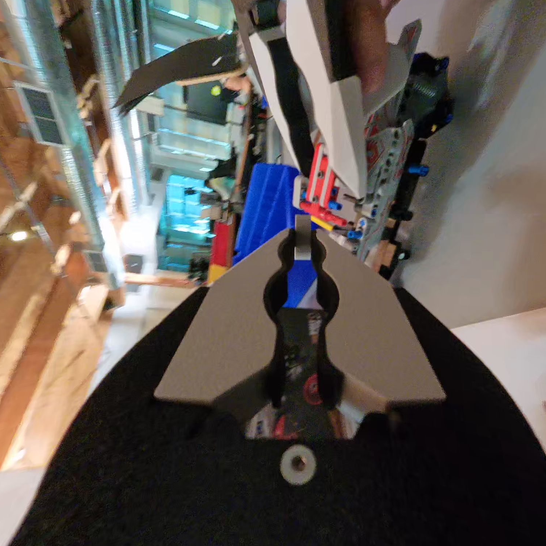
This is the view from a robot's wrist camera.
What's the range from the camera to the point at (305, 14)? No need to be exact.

Around 12 centimetres

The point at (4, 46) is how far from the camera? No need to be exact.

Around 316 centimetres

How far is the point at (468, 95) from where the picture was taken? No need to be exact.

Around 18 centimetres

